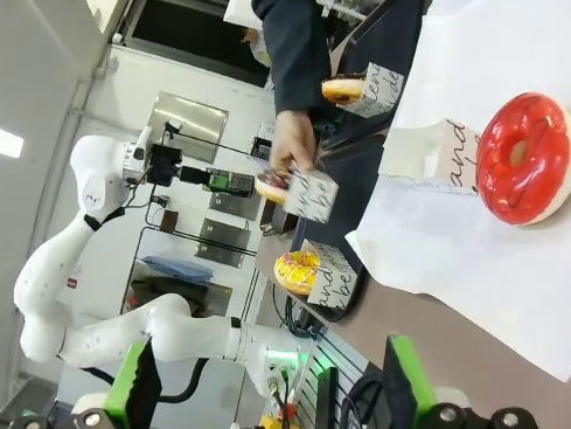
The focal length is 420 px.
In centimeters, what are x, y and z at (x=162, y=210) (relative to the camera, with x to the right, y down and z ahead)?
(-136.7, -4.2, 458.9)

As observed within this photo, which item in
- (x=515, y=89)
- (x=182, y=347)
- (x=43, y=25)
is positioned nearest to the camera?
(x=515, y=89)

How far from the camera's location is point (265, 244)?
1.152 meters

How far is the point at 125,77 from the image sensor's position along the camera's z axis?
4.238 metres

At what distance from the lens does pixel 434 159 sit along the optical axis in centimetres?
33.5

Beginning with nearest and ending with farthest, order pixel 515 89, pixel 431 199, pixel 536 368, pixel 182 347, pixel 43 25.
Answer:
pixel 536 368, pixel 515 89, pixel 431 199, pixel 182 347, pixel 43 25

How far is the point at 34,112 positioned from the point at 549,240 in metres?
3.990

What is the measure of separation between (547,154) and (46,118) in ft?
13.681

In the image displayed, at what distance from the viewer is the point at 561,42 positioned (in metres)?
0.251

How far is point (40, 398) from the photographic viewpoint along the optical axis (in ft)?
12.455

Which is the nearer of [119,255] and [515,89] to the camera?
[515,89]

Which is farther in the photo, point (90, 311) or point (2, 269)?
point (90, 311)

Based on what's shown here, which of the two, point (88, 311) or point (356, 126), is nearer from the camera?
point (356, 126)

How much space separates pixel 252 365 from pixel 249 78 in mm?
3929

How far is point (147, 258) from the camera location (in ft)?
15.158

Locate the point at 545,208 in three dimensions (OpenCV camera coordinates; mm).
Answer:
(160, -4, 226)

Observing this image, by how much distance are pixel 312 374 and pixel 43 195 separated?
3.870 metres

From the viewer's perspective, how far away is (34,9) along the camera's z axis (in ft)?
8.870

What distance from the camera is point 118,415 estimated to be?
9.3 cm

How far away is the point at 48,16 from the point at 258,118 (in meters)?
2.413

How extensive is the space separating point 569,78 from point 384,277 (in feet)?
0.808

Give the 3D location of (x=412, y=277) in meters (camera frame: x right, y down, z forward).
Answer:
(0.116, 0.056, 0.369)

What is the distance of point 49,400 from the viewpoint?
381.4 centimetres
